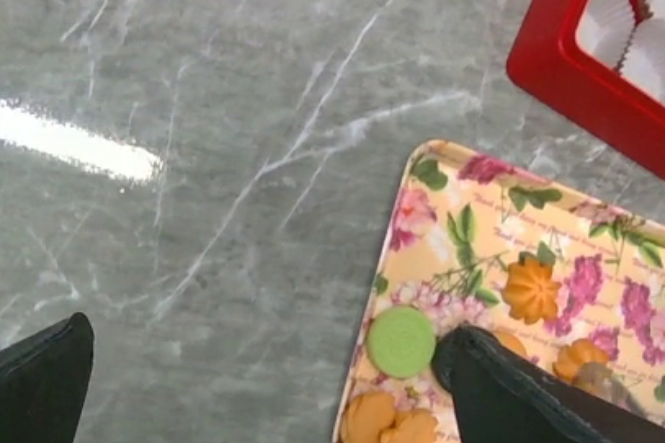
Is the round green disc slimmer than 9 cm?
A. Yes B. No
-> A. Yes
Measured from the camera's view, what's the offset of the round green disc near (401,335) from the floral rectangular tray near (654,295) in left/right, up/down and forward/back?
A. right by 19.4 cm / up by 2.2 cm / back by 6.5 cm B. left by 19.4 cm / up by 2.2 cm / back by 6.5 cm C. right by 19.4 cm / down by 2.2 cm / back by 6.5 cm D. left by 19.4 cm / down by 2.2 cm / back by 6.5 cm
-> D. left by 19.4 cm / down by 2.2 cm / back by 6.5 cm
